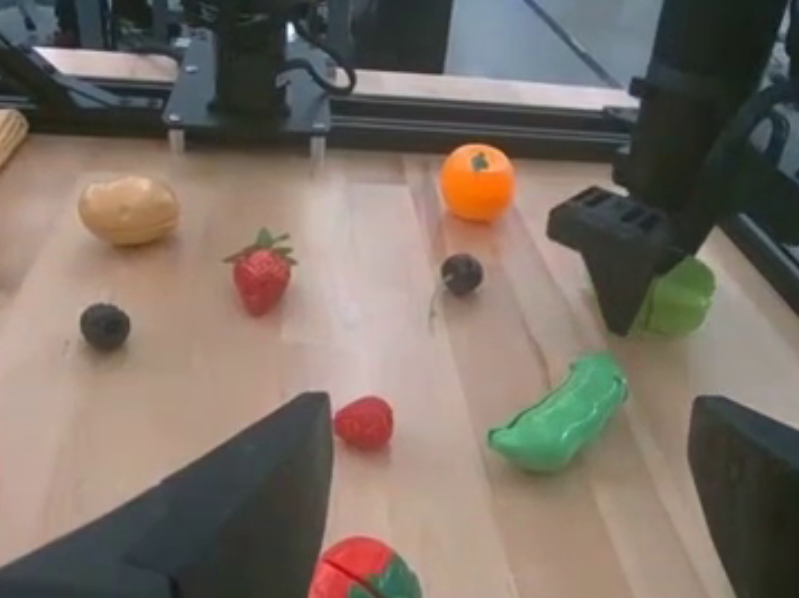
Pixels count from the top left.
Question: Would sliding the green pepper located at [559, 425] a little rightward in the image bring it nearer to the strawberry located at [262, 264]?
A. yes
B. no
Answer: B. no

Question: After a horizontal flip (left swapped with right), which half of the image would the green pepper located at [559, 425] be in, left or right?
A. left
B. right
Answer: A. left

Question: Someone facing the camera is told to glance toward the strawberry located at [262, 264]. With 12 o'clock straight ahead, should they glance nearer 3 o'clock or 9 o'clock?
A. 3 o'clock
B. 9 o'clock
Answer: A. 3 o'clock

Question: Once the picture is rotated 180 degrees, which would have the smaller top-origin y pixel value, the green pepper located at [559, 425] or the strawberry located at [262, 264]?
A. the strawberry
B. the green pepper
Answer: B. the green pepper

